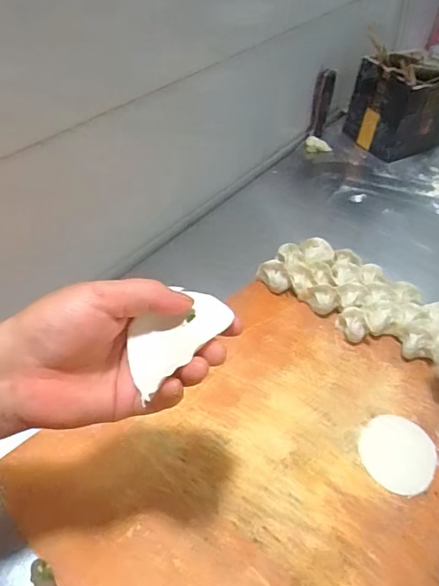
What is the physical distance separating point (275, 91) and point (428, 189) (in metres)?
0.30

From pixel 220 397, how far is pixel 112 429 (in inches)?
4.34

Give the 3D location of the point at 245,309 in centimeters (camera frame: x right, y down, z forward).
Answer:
(3.1, 2.0, 55.8)

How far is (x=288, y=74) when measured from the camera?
0.71 m

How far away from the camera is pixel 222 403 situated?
1.566 feet

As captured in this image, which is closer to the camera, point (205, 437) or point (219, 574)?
point (219, 574)

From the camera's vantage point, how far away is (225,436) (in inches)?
17.88

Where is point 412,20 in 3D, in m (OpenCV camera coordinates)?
(0.380, -0.536, 0.910)

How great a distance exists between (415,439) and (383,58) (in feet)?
1.95

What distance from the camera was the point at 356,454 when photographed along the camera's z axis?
0.45 m

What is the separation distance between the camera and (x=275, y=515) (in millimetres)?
409

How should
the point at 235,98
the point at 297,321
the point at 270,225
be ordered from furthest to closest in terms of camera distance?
the point at 270,225 → the point at 235,98 → the point at 297,321

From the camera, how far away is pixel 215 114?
2.000 ft

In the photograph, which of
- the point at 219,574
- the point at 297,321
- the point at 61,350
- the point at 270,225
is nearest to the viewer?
the point at 61,350

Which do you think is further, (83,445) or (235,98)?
(235,98)

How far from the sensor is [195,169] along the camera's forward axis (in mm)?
640

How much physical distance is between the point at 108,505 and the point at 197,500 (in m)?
0.08

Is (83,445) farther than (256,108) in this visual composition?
No

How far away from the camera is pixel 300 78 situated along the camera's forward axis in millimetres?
738

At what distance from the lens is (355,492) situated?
42.6cm

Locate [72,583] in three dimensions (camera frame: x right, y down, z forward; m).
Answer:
(-0.114, 0.226, 0.368)

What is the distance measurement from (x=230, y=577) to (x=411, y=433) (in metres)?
0.22

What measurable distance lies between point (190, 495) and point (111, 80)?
39.0cm
